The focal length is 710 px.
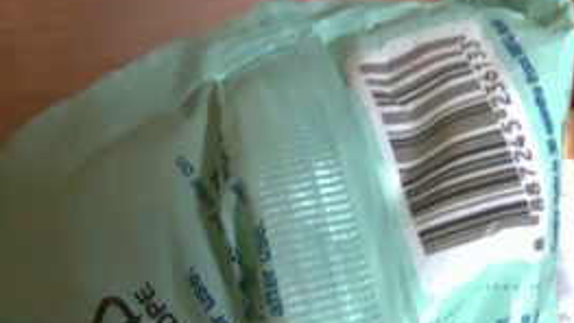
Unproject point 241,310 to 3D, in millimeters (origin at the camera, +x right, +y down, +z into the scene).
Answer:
(-4, 15, 72)

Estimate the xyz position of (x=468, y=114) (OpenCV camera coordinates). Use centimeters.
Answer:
(1.9, -0.5, 7.4)

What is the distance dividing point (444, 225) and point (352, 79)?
18 millimetres

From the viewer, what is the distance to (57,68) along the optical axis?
358 mm

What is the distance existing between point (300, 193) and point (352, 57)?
0.02 metres

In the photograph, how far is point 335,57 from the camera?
0.256ft

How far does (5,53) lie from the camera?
0.35 metres

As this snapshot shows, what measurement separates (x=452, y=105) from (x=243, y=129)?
0.073ft

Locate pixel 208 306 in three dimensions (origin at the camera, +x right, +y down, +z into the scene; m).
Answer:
(-0.008, 0.015, 0.074)

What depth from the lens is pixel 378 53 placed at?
3.07 inches

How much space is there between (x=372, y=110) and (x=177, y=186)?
0.02 m

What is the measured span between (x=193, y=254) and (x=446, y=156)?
2.8cm

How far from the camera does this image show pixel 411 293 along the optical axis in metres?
0.07

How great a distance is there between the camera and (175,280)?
0.07 meters

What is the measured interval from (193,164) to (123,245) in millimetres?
12

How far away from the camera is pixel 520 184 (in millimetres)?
72

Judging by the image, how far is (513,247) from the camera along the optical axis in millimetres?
71

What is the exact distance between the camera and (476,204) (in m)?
0.07
